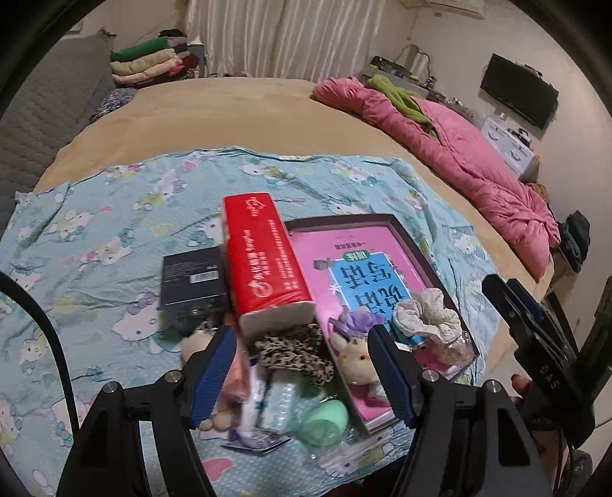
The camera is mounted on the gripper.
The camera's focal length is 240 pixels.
- closer: the surface at (x=120, y=383) or the surface at (x=214, y=352): the surface at (x=214, y=352)
- depth of the surface at (x=133, y=260): 29 cm
- depth separation the surface at (x=129, y=308) to the surface at (x=134, y=171): 15 cm
